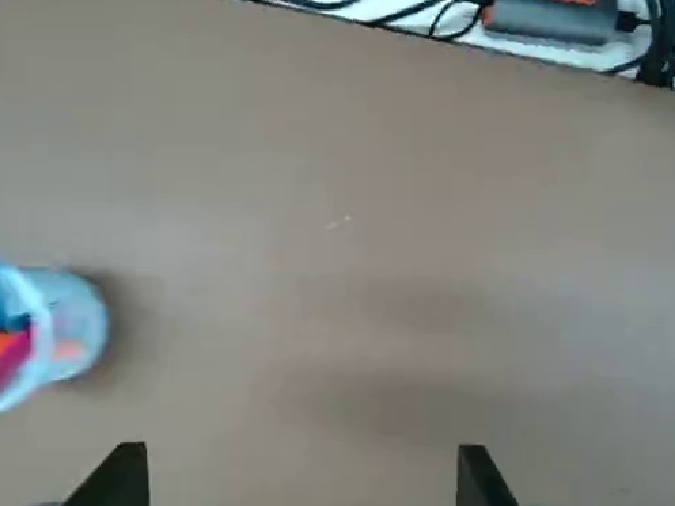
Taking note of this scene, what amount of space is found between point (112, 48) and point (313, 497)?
1.229 feet

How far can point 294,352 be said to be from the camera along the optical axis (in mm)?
399

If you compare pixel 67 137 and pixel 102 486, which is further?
pixel 67 137

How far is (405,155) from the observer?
16.16 inches

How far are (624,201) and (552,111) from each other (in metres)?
0.091

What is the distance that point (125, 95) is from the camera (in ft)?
1.316

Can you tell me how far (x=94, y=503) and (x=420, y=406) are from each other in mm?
324

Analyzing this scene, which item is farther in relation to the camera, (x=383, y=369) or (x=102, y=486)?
(x=383, y=369)

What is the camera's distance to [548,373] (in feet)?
1.342

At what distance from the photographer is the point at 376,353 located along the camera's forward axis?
402 mm

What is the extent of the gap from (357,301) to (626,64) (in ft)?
0.913

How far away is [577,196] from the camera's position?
0.416 m

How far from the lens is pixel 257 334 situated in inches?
15.67

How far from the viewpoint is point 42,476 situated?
384 mm

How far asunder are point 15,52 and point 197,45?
136mm

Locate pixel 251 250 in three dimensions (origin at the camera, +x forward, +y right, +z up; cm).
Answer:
(40.1, -6.5, 0.2)

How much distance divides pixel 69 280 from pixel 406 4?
12.52 inches

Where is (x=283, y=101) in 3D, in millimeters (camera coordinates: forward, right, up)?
(407, -41, 115)

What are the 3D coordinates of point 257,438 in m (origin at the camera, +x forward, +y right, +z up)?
(0.394, -0.061, -0.142)

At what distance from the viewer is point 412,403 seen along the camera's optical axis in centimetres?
40.2

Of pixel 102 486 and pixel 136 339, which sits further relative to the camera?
pixel 136 339
